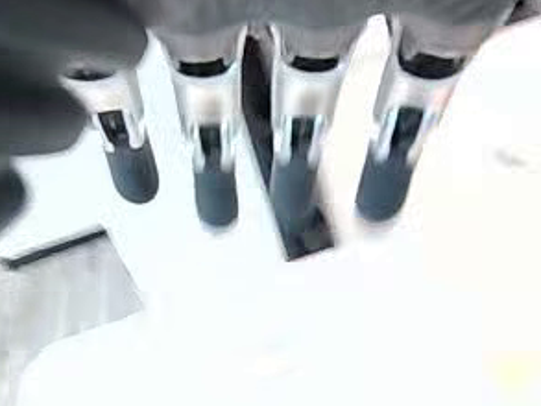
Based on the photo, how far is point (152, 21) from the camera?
2.87 inches

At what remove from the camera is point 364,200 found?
180mm

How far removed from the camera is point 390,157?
0.155 m

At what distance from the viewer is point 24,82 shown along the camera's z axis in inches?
2.49

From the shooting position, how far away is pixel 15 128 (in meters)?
0.066

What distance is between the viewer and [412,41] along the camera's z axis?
10.5 cm

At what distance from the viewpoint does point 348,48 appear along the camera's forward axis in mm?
130

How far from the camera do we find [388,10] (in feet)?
0.297
